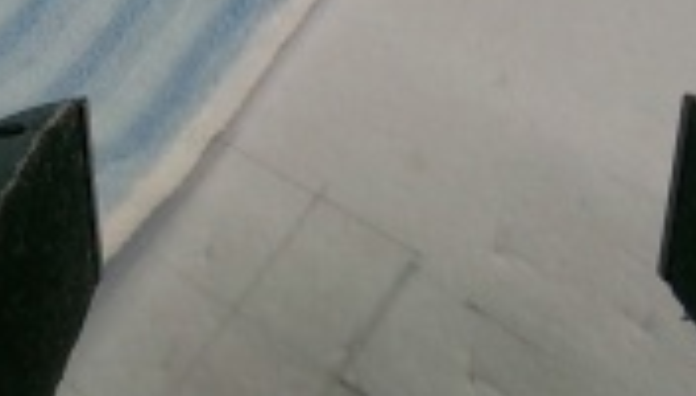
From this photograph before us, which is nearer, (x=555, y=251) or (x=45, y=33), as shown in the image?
(x=555, y=251)

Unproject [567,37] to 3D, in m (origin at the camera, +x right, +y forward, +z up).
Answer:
(0.041, 0.164, 0.031)

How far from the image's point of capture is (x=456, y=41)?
0.542 feet

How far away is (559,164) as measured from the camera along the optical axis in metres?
0.152

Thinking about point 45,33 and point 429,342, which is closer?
point 429,342

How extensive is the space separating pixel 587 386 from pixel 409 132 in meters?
0.052

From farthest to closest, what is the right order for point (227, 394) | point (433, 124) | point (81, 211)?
point (433, 124) > point (227, 394) > point (81, 211)

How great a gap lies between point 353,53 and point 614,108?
0.049 m

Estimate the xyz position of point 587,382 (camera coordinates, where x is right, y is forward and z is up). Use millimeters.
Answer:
(36, 134, -27)

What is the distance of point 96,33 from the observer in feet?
0.557

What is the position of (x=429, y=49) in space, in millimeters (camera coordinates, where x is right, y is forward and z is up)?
(15, 164, 29)

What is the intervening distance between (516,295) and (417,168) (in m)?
0.028

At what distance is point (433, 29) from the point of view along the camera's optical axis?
16.7 cm

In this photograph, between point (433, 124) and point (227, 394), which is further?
point (433, 124)

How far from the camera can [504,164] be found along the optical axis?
0.500 ft

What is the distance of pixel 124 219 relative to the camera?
0.495 feet

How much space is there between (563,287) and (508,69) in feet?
0.142

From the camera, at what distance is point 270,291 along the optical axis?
0.144m

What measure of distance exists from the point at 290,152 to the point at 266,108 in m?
0.011

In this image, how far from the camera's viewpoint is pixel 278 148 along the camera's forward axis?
15.6 centimetres

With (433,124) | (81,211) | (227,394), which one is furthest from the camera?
(433,124)

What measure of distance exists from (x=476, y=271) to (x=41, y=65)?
93mm

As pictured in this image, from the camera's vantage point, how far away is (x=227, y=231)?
14.9 centimetres
